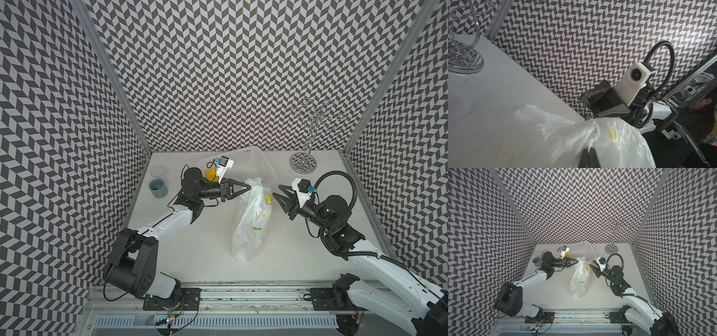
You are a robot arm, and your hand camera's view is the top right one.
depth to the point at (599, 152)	3.7 inches
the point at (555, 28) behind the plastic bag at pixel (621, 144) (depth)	19.4 inches
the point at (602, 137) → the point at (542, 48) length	24.9 inches
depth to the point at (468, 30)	20.0 inches
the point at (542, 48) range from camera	25.1 inches
